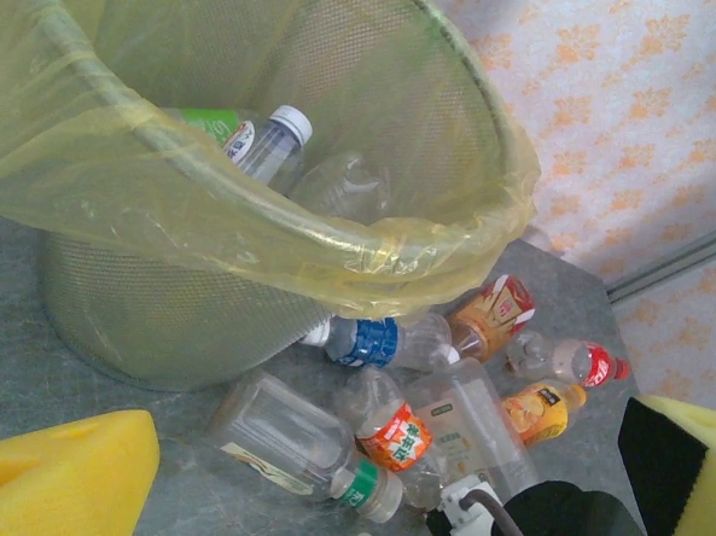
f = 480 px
Operator: If I want the fingers aimed exactly at the white cap at x=287, y=116, how do I shift them without going forward in m? Answer in JSON. Count right and up as positive.
Robot: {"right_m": -0.073, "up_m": 0.007}
Operator: Need depth of the white cap at x=287, y=116 from the camera. I need it in m. Answer in JSON.
Robot: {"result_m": 0.346}
Operator: How far to the side of the end effector does the white-capped bottle at x=419, y=345 lie in m? Answer in JSON. Positive means right.
Robot: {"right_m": 0.033}
Operator: Would the white-capped bottle at x=419, y=345 remain out ahead of the end effector after it moves 0.18 meters forward? Answer in JSON.
Robot: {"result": true}
